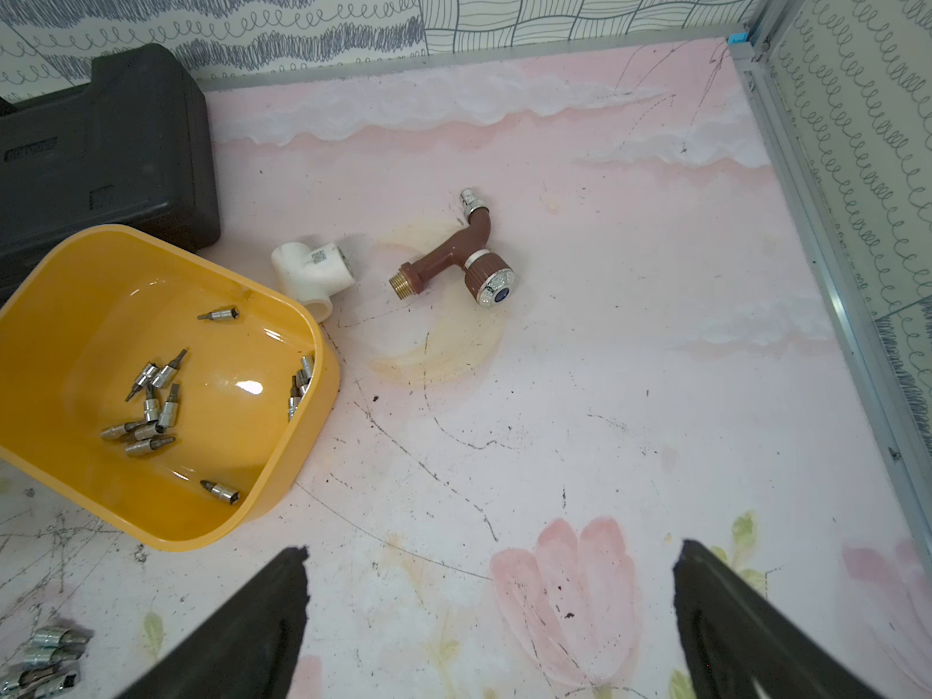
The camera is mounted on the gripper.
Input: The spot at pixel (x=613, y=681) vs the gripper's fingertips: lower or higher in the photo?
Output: The spot at pixel (x=613, y=681) is lower in the photo.
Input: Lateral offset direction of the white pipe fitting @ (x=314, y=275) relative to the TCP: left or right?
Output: Looks like left.
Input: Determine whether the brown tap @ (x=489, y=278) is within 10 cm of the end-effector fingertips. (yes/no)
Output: no
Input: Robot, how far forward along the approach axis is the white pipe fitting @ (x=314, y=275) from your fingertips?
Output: 24.7 cm ahead.
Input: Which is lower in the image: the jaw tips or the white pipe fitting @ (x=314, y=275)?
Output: The jaw tips are lower in the image.
